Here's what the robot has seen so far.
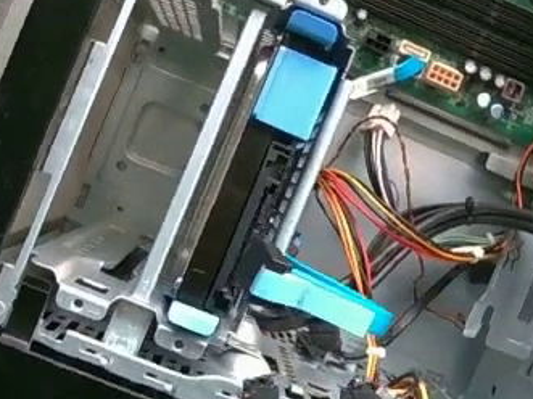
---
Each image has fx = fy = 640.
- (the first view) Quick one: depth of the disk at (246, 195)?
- 21.8 centimeters.
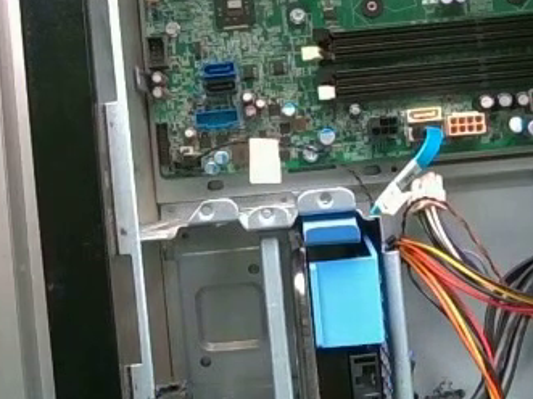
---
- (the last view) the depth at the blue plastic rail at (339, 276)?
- 19.5 centimeters.
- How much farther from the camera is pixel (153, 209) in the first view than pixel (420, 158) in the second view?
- 7.9 centimeters.
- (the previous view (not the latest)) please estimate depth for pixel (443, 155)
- 37.3 centimeters.
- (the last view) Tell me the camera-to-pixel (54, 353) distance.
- 18.0 centimeters.
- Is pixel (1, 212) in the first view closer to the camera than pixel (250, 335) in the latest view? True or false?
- True.
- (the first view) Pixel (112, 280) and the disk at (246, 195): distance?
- 6.5 centimeters.
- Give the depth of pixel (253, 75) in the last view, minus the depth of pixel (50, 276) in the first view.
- 12.1 centimeters.
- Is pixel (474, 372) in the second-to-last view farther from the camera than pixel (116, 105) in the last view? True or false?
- True.
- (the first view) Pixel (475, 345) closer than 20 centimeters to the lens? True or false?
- False.
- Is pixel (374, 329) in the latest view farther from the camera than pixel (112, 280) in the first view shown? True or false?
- False.
